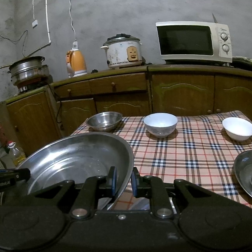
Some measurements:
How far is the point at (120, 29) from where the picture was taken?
44.7 inches

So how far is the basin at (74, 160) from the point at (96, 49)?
53.6 inches

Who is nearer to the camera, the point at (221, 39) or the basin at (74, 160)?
the basin at (74, 160)

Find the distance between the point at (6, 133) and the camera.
44.7 inches

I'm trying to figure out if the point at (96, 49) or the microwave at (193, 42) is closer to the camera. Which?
the microwave at (193, 42)

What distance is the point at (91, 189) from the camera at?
3.0 inches

